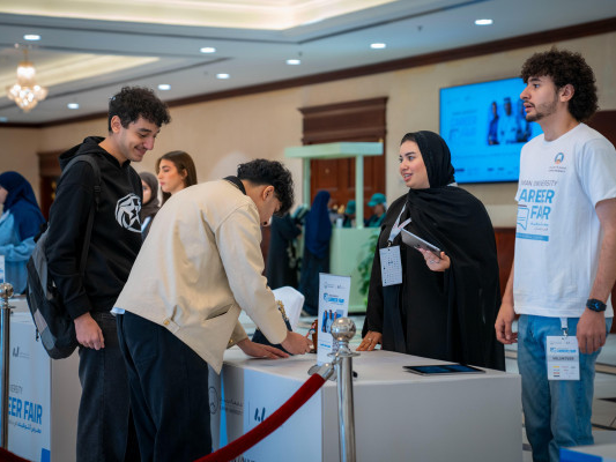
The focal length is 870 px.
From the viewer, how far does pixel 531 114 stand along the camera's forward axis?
271 cm

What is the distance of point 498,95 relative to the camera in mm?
9937

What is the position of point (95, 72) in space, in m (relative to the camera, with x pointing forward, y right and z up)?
(13.63, -3.32, 2.48)

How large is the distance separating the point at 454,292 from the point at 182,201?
111cm

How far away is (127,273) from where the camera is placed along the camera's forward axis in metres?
3.06

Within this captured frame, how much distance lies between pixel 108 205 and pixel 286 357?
0.81 metres

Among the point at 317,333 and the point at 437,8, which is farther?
the point at 437,8

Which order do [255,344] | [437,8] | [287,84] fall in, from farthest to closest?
[287,84] > [437,8] > [255,344]

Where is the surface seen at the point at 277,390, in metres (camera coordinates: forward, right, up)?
(2.54, -0.09, -0.47)

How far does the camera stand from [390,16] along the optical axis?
863 centimetres

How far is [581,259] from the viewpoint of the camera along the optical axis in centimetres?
257

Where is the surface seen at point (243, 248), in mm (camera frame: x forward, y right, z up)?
(2513, -187, -52)

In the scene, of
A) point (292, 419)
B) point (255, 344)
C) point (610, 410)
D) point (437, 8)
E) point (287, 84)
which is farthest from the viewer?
point (287, 84)

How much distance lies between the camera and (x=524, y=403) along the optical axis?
9.04 ft

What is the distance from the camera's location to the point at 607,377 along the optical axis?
6.25 meters

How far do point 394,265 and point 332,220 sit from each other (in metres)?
8.13

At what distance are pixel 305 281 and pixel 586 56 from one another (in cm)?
405

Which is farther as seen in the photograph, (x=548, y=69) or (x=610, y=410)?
(x=610, y=410)

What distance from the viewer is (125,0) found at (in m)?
9.01

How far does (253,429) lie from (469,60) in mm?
8670

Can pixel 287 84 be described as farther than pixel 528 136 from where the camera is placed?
Yes

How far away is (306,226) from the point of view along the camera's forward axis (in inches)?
409

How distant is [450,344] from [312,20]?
701 cm
